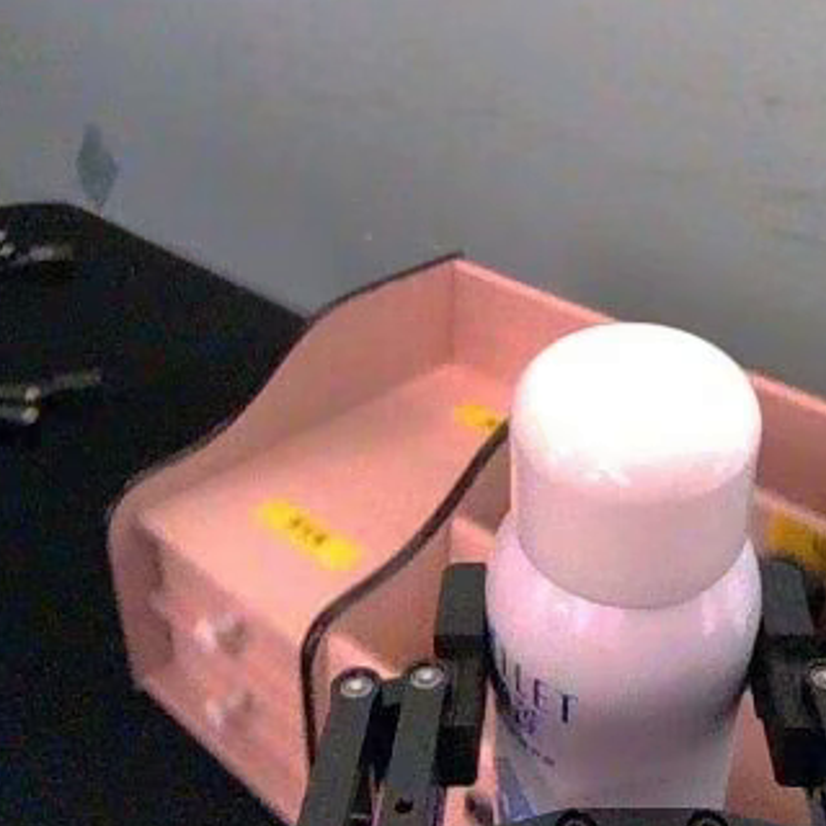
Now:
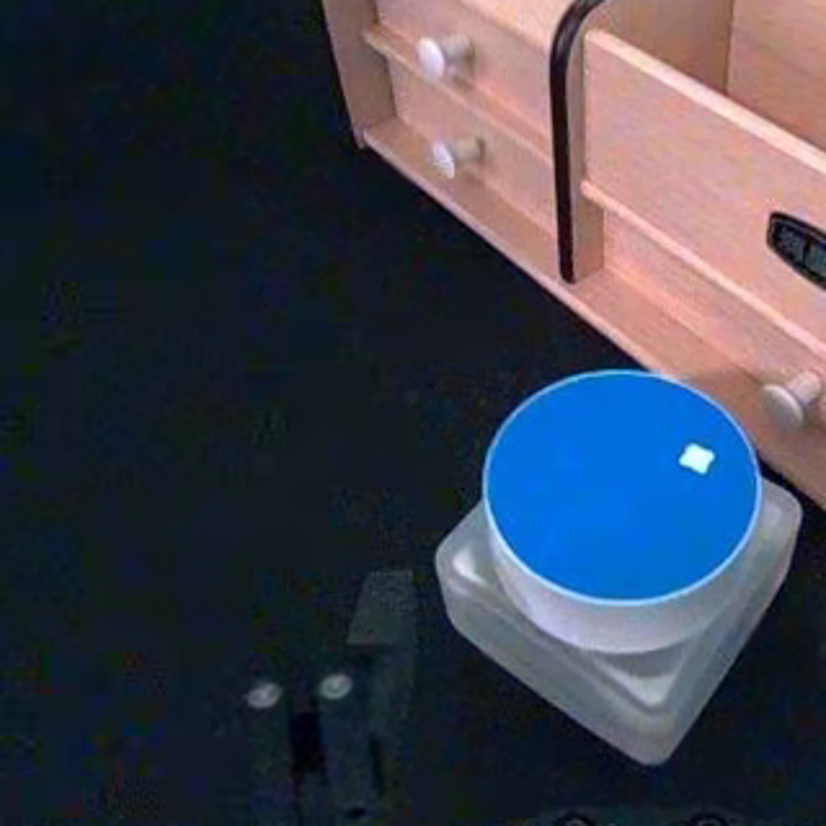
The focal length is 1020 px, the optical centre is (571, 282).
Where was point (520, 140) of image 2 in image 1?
[278, 700]
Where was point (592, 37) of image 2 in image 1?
[333, 640]
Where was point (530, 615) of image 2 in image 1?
out of view
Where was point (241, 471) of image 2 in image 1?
out of view
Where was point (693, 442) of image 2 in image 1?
out of view
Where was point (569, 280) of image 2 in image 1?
hidden
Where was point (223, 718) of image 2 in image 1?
out of view
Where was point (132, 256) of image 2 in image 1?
out of view
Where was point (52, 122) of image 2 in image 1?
out of view
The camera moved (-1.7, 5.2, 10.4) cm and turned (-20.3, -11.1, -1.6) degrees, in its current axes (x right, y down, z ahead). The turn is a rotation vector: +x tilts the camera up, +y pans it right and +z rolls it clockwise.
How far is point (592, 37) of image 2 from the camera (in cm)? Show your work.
In image 1: (333, 640)
Lens distortion: small
Without the rotation = (333, 640) rotated by (20.3, 11.1, 1.6) degrees = (540, 256)
Disparity in y = 256 - 37 = 219 px
Pixels from centre = 256 - 282 = -26 px
Depth = (focal length * move down - pixels from centre * move ahead) / disparity = (1020 * 5.2 - (-26) * 10.4) / 219 = (5304 - (-270.4)) / 219 = 5574.4 / 219 = 25.5 cm
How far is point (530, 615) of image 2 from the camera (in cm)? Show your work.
In image 1: out of view, so can't triangulate
Depth by eye ~ 19.3 cm
